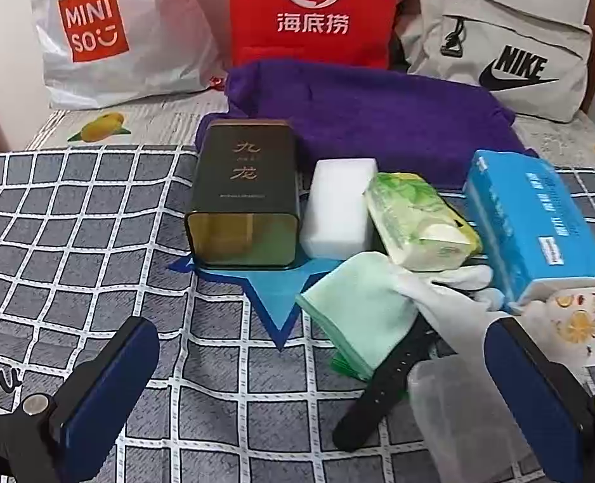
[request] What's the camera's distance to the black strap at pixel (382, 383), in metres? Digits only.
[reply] 0.232
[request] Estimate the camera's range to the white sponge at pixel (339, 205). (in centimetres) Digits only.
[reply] 30.6
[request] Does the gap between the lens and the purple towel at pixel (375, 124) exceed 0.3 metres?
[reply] Yes.
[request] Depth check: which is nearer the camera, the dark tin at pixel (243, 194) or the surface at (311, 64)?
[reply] dark tin at pixel (243, 194)
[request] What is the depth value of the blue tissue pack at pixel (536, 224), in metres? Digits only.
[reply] 0.262
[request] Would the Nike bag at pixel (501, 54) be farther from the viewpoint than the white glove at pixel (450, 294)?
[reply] Yes.
